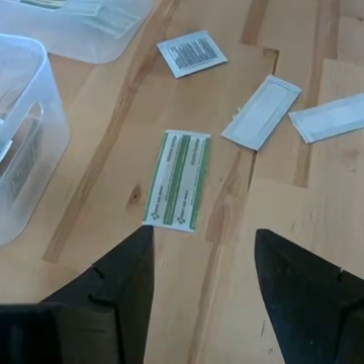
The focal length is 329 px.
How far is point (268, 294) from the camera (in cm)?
9.3
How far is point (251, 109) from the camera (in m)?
0.29
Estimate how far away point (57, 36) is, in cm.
31.4
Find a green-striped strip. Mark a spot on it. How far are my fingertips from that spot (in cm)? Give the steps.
Where the fingertips would meet: at (209, 242), depth: about 11.0 cm
Green-striped strip: at (178, 181), depth: about 26.1 cm
Ahead = object depth - fingertip depth = 26.1 - 11.0 = 15.1 cm
Right of the fingertips: about -1.0 cm
Down from the fingertips: about -2.2 cm
Total distance = sqrt(ahead^2 + right^2 + down^2) = sqrt(15.1^2 + (-1.0)^2 + (-2.2)^2) = 15.3 cm
